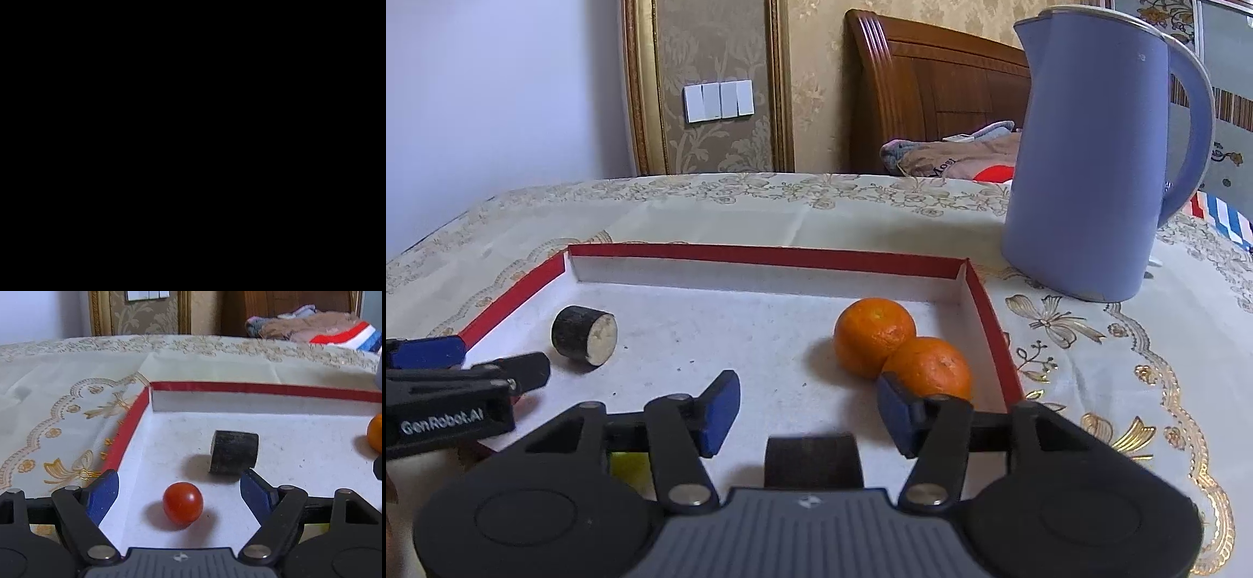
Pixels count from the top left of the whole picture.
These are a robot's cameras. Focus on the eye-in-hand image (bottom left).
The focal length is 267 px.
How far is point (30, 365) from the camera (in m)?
0.433
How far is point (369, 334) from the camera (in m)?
1.366
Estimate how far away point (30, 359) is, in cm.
46.3
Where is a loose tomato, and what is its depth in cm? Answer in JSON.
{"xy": [182, 503], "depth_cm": 15.7}
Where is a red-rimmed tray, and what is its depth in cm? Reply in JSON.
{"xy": [271, 388], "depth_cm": 27.2}
